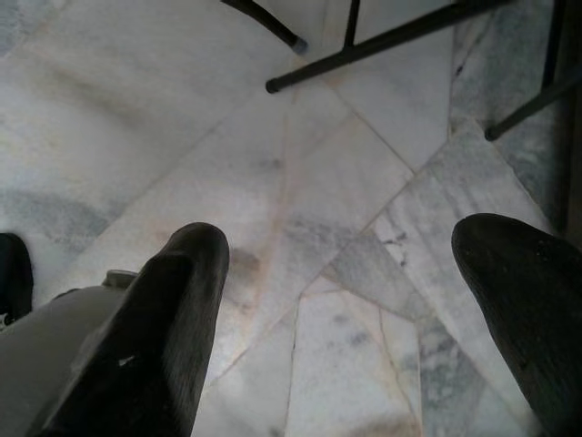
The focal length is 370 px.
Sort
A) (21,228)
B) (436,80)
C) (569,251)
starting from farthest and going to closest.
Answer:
1. (436,80)
2. (21,228)
3. (569,251)

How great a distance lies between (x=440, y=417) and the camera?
655 mm

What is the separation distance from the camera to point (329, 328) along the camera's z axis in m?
0.636

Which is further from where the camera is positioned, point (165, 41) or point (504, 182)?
point (504, 182)

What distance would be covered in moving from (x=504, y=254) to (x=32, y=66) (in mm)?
744

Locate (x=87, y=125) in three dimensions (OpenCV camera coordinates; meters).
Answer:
(-0.337, -0.145, 0.606)

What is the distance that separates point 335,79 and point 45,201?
53.0cm

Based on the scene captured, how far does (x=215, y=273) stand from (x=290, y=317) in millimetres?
567

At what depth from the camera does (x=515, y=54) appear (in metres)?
0.689

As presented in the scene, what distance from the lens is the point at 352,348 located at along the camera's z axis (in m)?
0.639

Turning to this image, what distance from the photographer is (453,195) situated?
66.9cm

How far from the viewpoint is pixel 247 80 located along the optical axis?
63.4 centimetres

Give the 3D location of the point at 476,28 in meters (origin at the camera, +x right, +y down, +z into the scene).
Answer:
(0.347, -0.343, 0.682)

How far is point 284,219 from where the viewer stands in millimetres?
635

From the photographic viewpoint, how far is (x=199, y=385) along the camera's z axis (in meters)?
0.076

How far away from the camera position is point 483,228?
3.48 inches

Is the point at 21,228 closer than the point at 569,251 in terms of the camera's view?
No

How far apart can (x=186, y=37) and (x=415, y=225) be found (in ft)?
1.694

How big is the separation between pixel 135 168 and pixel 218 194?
0.143 m

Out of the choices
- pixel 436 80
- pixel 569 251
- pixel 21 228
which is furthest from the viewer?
pixel 436 80

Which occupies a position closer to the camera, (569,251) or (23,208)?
(569,251)

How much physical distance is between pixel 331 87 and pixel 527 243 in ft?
2.023

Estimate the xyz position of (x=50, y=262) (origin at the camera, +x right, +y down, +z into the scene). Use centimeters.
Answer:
(-39.0, 8.2, 59.1)
